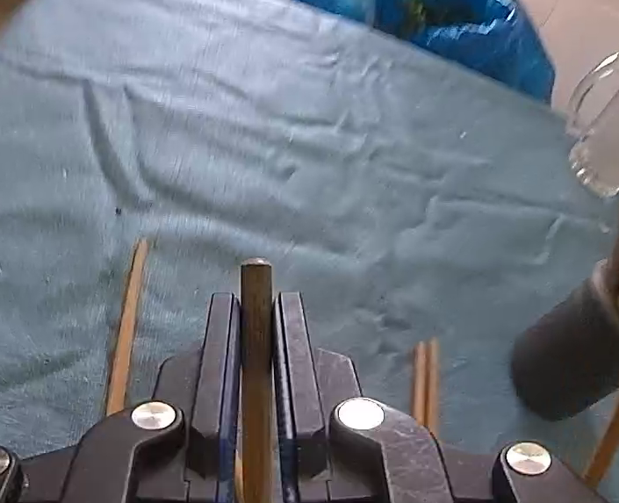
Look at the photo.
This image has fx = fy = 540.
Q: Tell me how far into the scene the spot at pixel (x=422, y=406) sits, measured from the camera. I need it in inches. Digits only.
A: 12.0
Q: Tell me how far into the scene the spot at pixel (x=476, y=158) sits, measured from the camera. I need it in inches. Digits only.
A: 19.4
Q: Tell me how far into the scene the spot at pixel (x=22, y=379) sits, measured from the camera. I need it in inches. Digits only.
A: 8.8
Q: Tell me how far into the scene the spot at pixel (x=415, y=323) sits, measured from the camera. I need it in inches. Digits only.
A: 13.5
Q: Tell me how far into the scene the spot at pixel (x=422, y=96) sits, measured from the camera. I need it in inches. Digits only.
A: 20.5
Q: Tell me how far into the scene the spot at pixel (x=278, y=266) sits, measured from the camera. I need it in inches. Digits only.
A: 12.9
